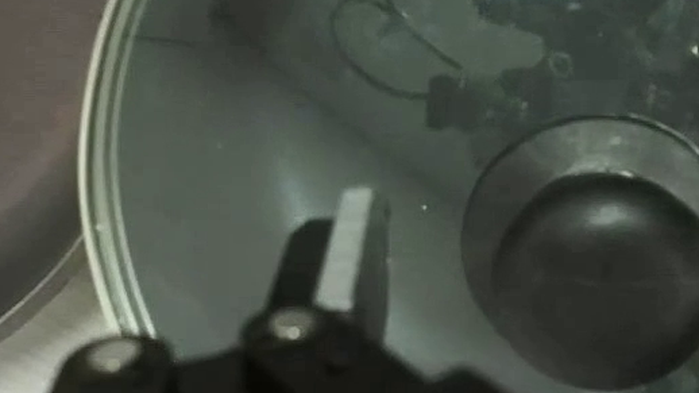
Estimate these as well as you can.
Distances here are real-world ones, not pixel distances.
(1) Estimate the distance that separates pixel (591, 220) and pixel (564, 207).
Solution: 0.2 in
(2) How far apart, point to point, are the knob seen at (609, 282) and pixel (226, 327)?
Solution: 4.1 in
